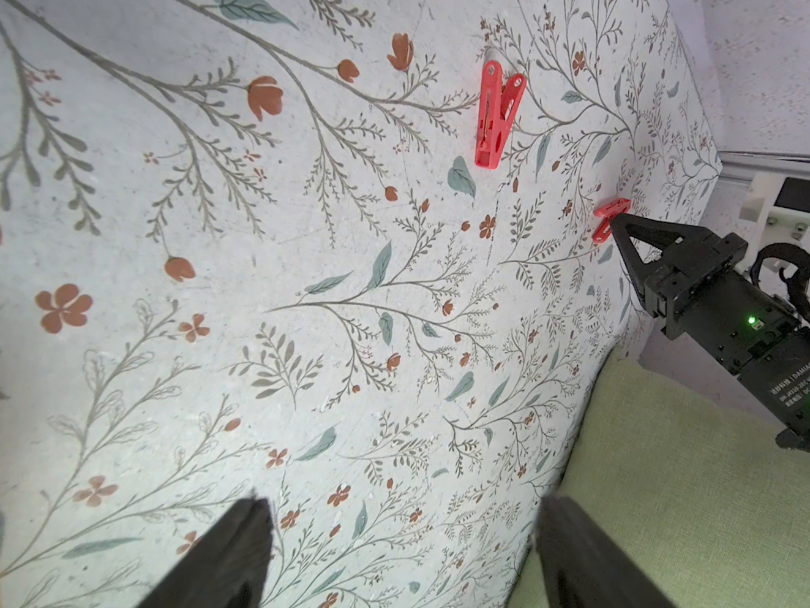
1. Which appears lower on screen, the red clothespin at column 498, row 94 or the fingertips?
the fingertips
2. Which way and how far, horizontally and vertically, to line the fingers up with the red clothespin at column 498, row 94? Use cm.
5.1 cm to the right, 7.3 cm up
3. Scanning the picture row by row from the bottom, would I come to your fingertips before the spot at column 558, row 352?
yes
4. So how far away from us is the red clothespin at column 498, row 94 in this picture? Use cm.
24.7 cm
